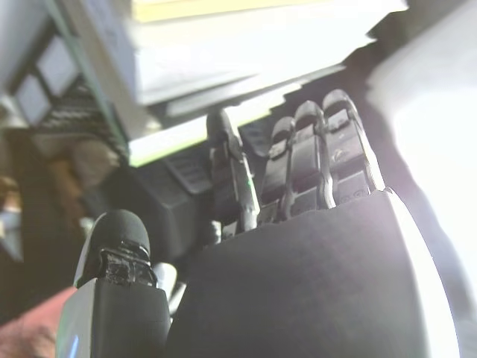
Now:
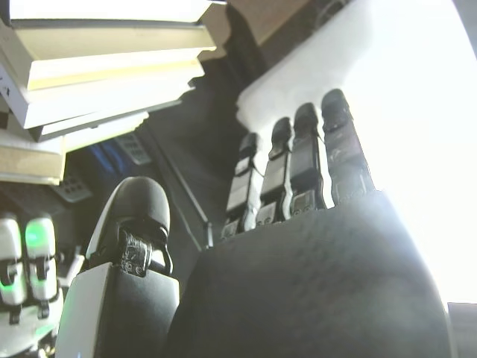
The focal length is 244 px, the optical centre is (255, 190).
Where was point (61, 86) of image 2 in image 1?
[196, 17]
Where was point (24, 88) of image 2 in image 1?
[132, 19]
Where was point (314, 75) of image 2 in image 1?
out of view
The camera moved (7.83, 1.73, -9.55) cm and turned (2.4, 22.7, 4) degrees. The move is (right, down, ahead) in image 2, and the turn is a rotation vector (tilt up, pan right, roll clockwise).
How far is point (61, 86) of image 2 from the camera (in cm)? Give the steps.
Match in image 1: (196, 17)
Lens distortion: small
With the camera's turn undone = (196, 17) rotated by (-2.4, -22.7, -4) degrees = (65, 6)
Shift in y = 6 - 86 = -80 px
Pixels from centre = 6 - 190 = -184 px
Depth = (focal length * move down - pixels from centre * move ahead) / shift = (244 * 1.73 - (-184) * (-9.55)) / (-80) = (422.12 - 1757.2) / (-80) = -1335.08 / (-80) = 16.7 cm
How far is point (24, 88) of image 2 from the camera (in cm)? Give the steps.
Match in image 1: (132, 19)
Lens distortion: too large to triangulate
Estimated depth: about 15.4 cm
